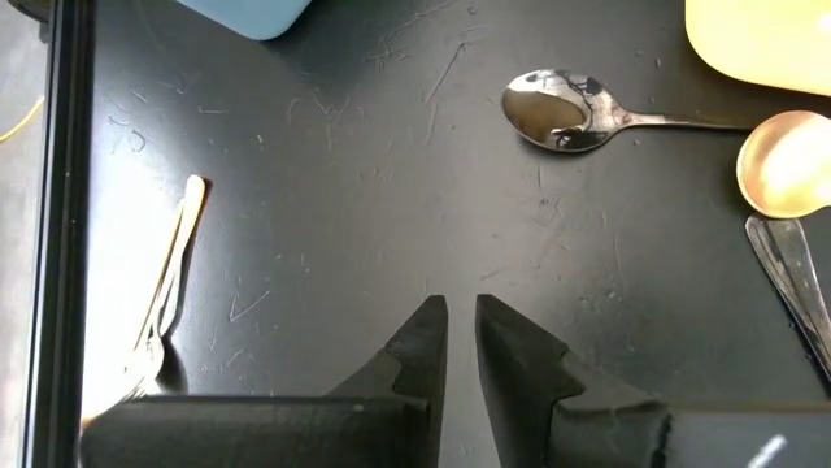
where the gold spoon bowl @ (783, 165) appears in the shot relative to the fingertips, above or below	Above.
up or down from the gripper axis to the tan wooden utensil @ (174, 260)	Down.
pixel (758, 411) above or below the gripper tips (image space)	Below.
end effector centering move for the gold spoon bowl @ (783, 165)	12.7 cm right; 2.8 cm up.
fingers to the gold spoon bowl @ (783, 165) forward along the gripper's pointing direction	6.1 cm.
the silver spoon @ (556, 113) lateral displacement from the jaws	5.0 cm right.
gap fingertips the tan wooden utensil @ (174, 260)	27.3 cm.
